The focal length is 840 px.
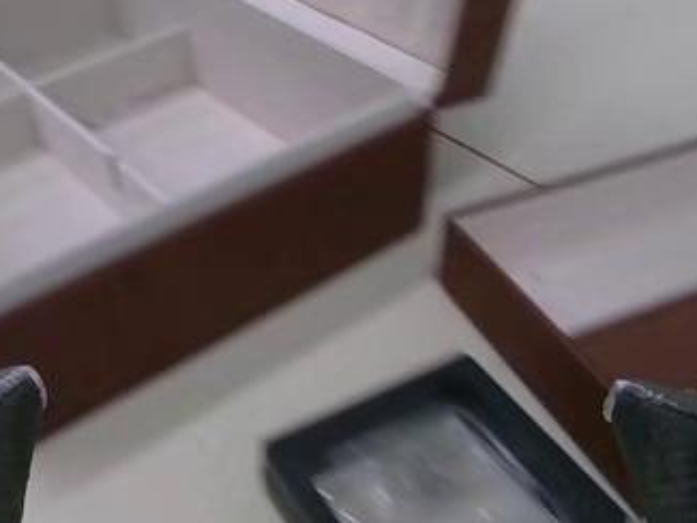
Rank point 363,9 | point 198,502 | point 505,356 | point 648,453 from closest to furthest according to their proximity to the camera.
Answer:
point 648,453 → point 198,502 → point 505,356 → point 363,9

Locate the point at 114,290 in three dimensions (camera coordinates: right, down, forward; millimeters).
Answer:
(-66, 8, 230)

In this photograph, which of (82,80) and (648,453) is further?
(82,80)

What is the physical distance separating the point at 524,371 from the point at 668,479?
0.163 m

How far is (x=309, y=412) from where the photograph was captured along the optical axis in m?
0.250

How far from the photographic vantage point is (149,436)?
24.1 cm

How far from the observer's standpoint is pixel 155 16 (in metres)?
0.393

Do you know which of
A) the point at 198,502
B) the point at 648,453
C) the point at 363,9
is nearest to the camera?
the point at 648,453

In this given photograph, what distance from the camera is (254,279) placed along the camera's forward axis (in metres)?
0.267

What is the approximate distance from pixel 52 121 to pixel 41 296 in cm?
13.6

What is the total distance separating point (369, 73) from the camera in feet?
0.972

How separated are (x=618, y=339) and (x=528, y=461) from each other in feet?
0.140

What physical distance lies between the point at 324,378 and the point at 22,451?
0.175 m

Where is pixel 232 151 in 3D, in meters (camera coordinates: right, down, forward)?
(-0.048, -0.045, 0.345)

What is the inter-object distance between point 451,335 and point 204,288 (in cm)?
8.2

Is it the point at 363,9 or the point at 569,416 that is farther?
the point at 363,9

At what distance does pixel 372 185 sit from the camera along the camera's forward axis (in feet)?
0.930

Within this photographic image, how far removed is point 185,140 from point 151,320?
0.418 feet

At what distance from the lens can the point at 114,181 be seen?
306mm

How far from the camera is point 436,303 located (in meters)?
0.288

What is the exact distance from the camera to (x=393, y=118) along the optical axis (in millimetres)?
277

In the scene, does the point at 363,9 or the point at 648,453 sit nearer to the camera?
the point at 648,453

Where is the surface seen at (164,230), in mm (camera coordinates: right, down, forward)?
(-53, -8, 235)
